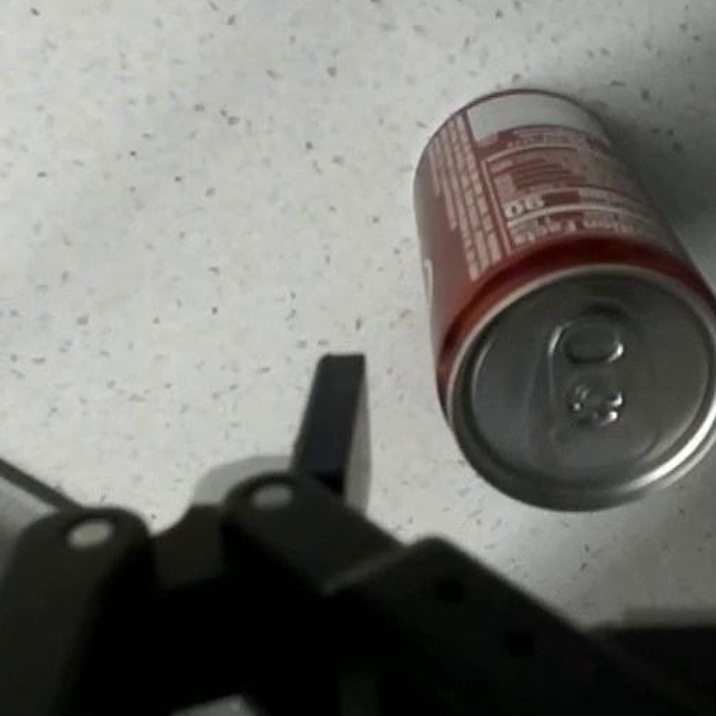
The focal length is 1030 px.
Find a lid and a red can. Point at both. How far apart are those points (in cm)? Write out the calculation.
Lid: pixel (589, 395), depth ≈ 19.0 cm
Red can: pixel (577, 317), depth ≈ 18.4 cm
Difference across the image ≈ 1.5 cm
Depth difference = 19.0 - 18.4 = 0.6 cm
Distance = √(difference across the image² + depth difference²) = √(1.5² + 0.6²) = 1.6 cm
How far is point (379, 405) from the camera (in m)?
0.310
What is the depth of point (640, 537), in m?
0.342
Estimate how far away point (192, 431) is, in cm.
31.0
